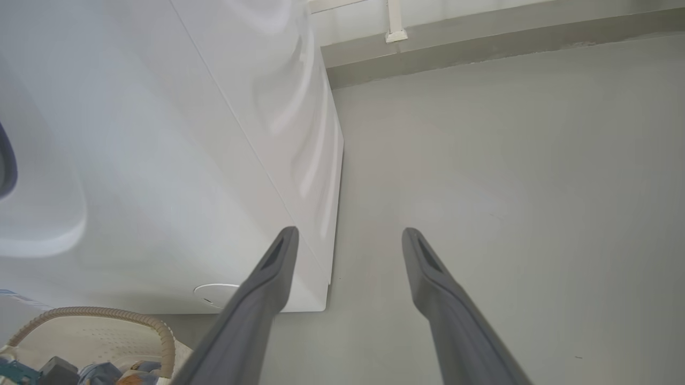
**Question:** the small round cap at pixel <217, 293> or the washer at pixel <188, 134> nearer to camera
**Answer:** It's the washer.

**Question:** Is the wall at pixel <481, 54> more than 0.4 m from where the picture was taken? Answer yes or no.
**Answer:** yes

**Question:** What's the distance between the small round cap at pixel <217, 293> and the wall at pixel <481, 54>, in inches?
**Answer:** 34.3 in

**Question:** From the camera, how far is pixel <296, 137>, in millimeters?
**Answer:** Depth: 319 mm.

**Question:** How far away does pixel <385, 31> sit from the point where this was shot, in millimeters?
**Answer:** Roughly 853 mm.

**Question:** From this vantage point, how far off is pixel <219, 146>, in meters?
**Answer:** I'd say 0.174 m.

